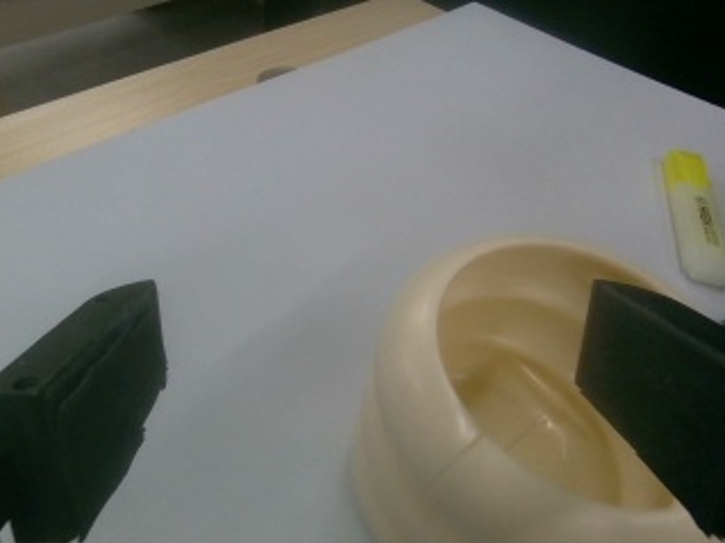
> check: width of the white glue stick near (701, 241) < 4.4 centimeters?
Yes.
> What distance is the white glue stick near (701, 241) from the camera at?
The z-distance from the camera to the white glue stick near (701, 241) is 285 millimeters.
